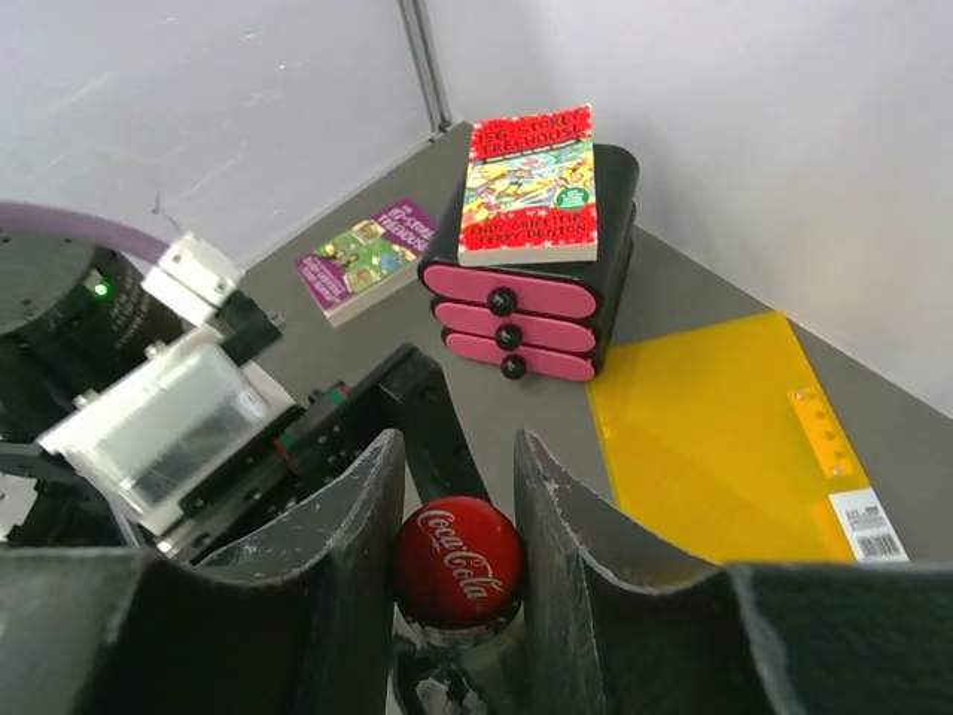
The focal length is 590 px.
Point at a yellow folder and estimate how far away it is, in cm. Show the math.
Pixel: (725, 447)
Endpoints: (612, 480), (842, 429)
Apparent size = sqrt((842 - 612)**2 + (480 - 429)**2) = 236 px
Real size ~ 24.0 cm
Distance = focal length * real size / apparent size = 590 * 24.0 / 236 = 60.0 cm
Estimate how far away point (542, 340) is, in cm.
63.2
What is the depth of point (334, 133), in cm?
92.6
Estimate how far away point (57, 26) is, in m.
0.631
